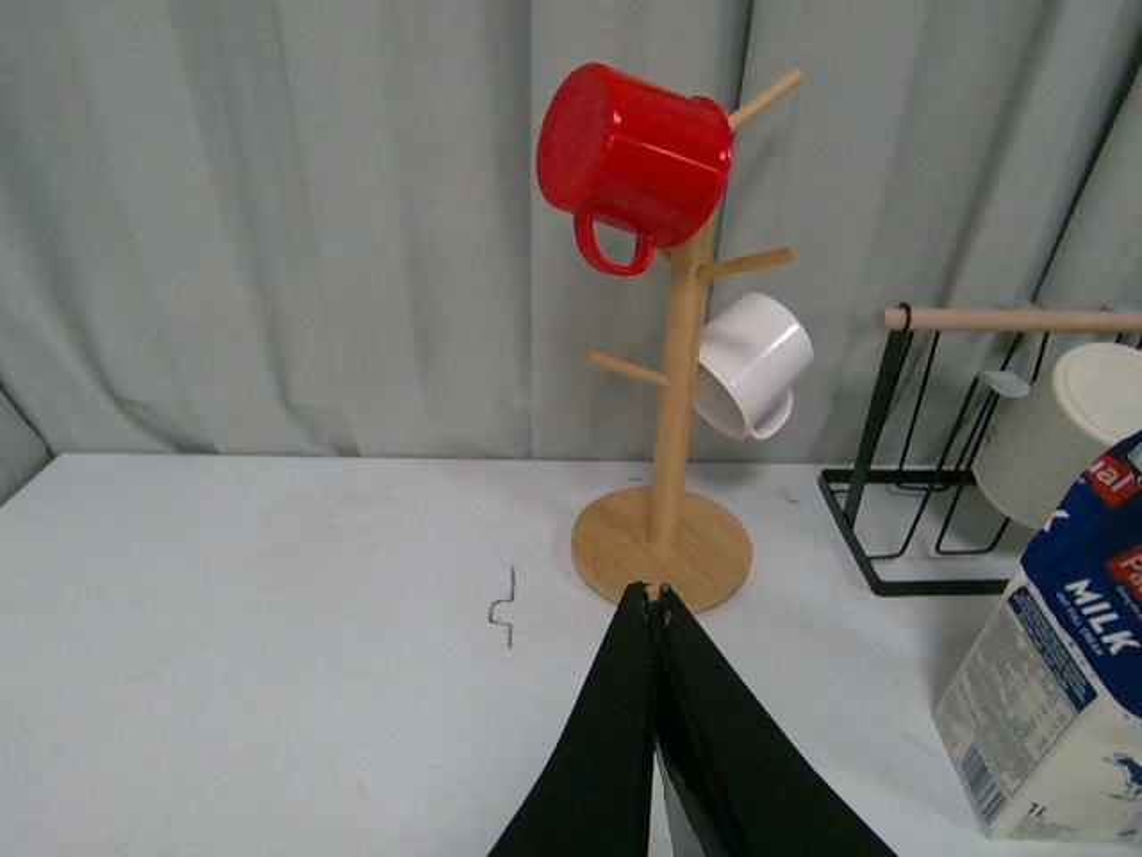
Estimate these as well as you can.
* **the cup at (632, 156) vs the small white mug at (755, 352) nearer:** the cup
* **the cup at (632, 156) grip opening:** 9.0 cm
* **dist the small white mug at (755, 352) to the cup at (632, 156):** 16.0 cm
